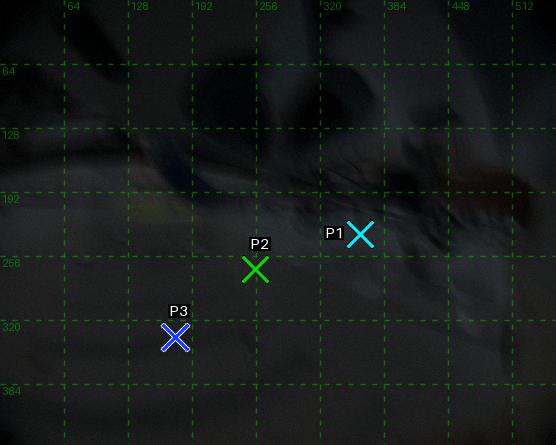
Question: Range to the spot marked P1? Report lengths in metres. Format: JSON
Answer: {"estimate_m": 5.9}

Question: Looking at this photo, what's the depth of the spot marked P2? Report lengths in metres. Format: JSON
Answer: {"estimate_m": 3.9}

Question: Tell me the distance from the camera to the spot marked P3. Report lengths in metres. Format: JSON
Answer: {"estimate_m": 2.1}

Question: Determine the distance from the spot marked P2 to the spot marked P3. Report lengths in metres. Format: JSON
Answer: {"estimate_m": 2.5}

